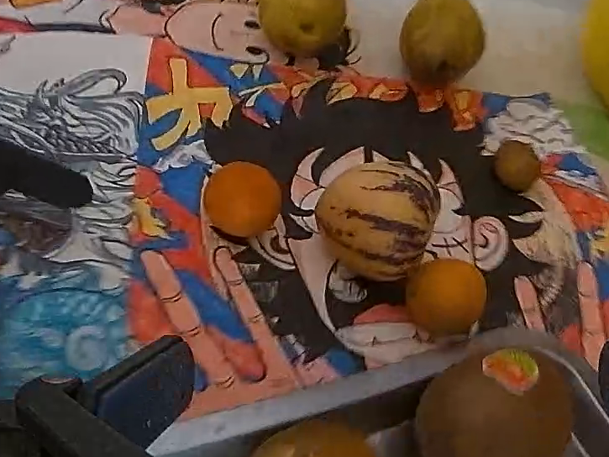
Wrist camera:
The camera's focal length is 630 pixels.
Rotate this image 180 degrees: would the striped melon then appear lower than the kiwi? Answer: yes
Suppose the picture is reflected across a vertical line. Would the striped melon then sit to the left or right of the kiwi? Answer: right
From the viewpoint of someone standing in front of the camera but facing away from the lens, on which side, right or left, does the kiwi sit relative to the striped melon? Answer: right
